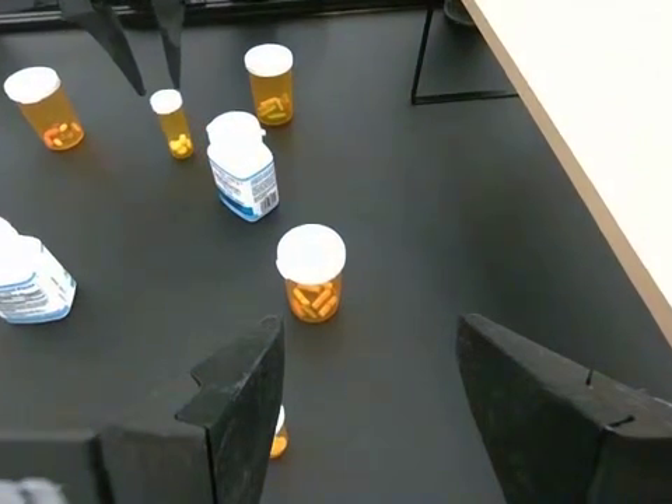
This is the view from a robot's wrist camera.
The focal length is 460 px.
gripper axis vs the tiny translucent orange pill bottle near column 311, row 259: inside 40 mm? No
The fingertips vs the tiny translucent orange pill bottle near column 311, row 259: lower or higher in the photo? Lower
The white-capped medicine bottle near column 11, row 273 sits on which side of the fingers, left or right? Left
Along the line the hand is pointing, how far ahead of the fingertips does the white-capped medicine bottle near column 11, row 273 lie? ~17.6 cm
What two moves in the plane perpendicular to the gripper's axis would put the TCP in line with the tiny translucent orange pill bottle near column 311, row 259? Left by 2.1 cm / down by 5.1 cm
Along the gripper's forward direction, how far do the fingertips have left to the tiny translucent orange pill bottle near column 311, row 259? ~17.7 cm
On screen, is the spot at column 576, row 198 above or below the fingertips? Above
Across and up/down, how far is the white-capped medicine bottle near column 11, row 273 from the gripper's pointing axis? Left by 21.8 cm / down by 6.1 cm
